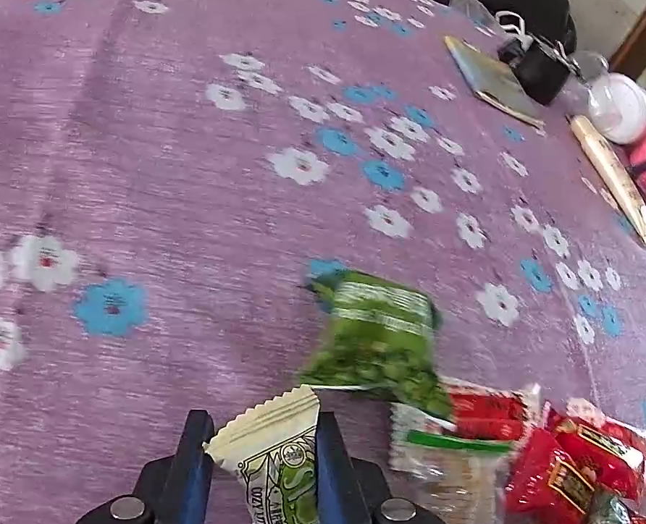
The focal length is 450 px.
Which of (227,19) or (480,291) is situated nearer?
(480,291)

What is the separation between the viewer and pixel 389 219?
206mm

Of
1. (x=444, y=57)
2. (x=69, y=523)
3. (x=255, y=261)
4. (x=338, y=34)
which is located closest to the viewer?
(x=69, y=523)

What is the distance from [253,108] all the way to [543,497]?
21.7cm

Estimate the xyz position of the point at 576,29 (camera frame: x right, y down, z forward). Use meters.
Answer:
(1.026, -0.930, 1.376)

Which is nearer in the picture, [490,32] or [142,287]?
[142,287]

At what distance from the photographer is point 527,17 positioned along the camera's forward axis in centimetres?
120.7

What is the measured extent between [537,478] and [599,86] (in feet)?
1.572

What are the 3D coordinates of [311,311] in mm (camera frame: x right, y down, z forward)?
(-4, 18, 161)

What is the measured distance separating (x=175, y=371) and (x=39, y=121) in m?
0.131

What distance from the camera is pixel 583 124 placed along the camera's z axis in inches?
15.14

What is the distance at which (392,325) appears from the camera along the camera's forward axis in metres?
0.135

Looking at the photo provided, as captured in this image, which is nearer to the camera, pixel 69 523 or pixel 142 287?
pixel 69 523

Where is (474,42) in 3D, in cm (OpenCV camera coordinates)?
(17.7, -24.9, 44.0)

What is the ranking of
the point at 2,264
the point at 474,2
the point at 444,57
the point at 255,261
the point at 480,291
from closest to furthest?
the point at 2,264 < the point at 255,261 < the point at 480,291 < the point at 444,57 < the point at 474,2

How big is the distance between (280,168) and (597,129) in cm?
45.1

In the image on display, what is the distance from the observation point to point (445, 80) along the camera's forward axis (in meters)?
0.337

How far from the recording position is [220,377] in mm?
133

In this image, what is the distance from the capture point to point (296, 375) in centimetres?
14.4

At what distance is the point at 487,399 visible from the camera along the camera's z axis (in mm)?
153

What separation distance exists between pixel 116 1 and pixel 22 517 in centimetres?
30.8

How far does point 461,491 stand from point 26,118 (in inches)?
8.93

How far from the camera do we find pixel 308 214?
188 mm
